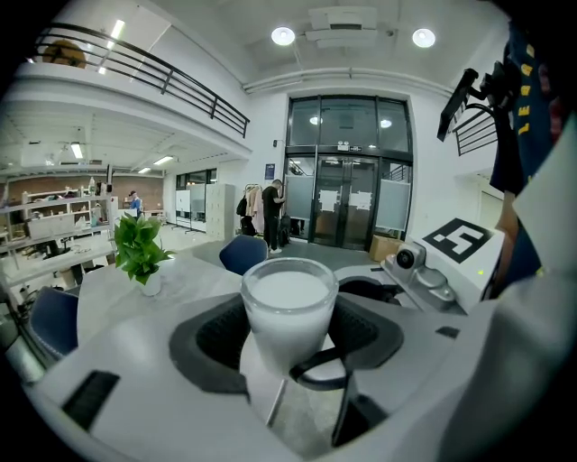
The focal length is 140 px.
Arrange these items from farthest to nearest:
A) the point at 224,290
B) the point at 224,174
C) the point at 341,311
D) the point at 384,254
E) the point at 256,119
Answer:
the point at 224,174, the point at 256,119, the point at 384,254, the point at 224,290, the point at 341,311

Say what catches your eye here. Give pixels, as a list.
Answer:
- frosted white glass cup (288, 302)

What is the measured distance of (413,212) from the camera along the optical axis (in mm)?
2630

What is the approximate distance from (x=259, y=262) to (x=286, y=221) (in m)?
2.706

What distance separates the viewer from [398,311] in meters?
0.047

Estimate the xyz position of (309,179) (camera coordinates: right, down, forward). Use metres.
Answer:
(0.573, -1.311, 3.550)

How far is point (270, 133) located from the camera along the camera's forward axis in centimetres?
342.9

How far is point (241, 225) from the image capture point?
350.6cm

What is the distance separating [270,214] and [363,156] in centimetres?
281.9

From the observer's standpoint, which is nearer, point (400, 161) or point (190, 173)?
point (400, 161)

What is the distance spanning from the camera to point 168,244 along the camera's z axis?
120.99 inches

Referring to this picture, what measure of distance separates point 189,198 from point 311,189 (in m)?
4.412

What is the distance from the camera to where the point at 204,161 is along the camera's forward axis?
13.726 ft

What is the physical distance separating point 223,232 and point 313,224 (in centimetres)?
266.2

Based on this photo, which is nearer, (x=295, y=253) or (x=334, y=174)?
(x=295, y=253)

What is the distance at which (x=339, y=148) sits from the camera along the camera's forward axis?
10.176 feet

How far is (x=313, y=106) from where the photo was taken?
10.597 feet

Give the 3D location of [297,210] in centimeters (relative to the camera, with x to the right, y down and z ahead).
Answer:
(26.3, -46.8, 376.9)
